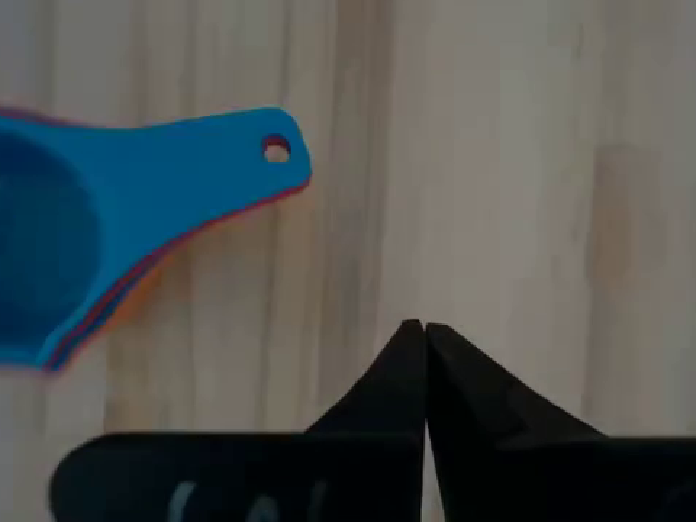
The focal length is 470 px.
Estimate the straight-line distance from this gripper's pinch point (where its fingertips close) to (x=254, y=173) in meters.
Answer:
0.09

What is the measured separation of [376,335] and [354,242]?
0.149 ft

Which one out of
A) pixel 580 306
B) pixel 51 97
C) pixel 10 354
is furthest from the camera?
pixel 580 306

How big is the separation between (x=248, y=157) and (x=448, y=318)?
124 millimetres

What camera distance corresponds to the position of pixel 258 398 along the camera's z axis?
0.22m

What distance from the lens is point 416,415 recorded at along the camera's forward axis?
62mm

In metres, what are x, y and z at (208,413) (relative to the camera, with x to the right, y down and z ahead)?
(-0.063, 0.069, 0.216)

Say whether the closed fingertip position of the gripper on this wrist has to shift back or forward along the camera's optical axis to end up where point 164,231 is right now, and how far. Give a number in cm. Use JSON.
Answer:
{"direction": "forward", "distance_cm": 4.2}

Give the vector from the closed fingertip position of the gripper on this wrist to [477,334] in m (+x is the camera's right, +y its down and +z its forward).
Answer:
(0.046, 0.017, 0.122)

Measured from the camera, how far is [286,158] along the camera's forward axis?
6.98 inches

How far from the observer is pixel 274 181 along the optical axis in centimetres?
16.5

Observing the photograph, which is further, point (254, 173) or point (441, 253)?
point (441, 253)

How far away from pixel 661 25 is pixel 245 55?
21.9 cm

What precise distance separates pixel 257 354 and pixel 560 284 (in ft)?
0.51

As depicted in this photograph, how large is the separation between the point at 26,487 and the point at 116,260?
0.440ft

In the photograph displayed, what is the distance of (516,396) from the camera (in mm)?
67

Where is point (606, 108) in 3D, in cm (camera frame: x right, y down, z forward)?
(13.6, -8.1, 23.6)

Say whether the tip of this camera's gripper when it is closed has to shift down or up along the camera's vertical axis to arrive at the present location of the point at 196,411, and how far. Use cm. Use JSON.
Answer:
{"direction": "down", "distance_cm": 4.7}

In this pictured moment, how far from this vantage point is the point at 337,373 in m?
0.22

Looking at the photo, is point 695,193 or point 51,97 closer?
point 51,97

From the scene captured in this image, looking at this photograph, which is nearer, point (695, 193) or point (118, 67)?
point (118, 67)

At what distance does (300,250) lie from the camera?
0.721 ft

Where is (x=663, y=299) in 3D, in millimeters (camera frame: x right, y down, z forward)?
(173, 21, 242)

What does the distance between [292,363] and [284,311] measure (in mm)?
25

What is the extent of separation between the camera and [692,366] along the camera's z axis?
0.805 feet

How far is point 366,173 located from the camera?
0.22m

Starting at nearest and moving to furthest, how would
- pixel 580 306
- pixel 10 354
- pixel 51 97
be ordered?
1. pixel 10 354
2. pixel 51 97
3. pixel 580 306
